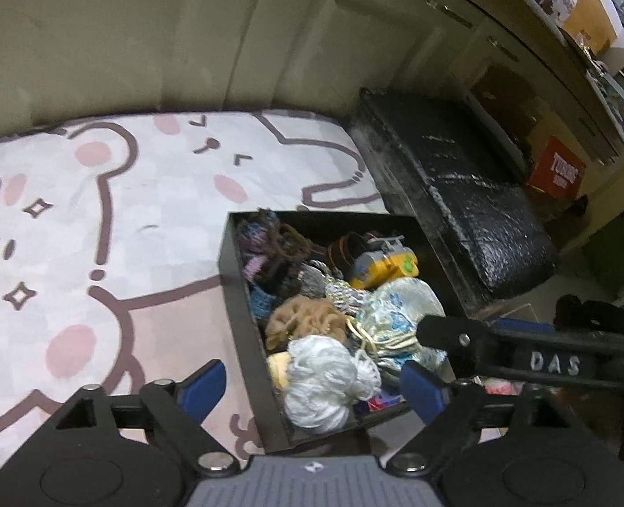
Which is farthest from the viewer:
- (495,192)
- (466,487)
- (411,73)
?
(411,73)

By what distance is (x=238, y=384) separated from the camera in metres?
0.237

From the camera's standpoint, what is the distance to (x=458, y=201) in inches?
14.86

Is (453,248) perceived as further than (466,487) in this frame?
Yes

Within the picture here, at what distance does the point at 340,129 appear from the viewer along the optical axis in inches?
19.64

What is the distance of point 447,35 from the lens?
41.2cm

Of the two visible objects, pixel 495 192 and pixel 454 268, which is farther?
pixel 495 192

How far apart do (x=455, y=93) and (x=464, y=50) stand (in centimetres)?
9.1

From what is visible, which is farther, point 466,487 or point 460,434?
point 460,434

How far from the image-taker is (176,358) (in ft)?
0.758

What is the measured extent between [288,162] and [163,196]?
0.546 ft

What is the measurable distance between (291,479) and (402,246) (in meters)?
0.286

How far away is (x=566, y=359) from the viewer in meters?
0.089

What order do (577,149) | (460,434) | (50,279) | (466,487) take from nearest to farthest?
(466,487)
(460,434)
(50,279)
(577,149)

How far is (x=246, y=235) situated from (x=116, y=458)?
0.657ft

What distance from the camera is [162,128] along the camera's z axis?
36.2 cm

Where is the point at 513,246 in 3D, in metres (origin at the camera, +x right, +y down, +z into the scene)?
(0.266, -0.016, 0.377)

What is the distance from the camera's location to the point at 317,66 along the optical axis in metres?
0.422

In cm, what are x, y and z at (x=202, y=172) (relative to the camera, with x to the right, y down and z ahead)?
(-12.2, -9.4, 35.1)

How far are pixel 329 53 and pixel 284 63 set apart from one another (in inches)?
2.58

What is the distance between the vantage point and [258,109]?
459mm

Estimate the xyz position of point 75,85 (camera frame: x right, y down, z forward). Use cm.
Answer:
(-29.0, -22.0, 28.9)

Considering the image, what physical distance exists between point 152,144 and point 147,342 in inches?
9.40
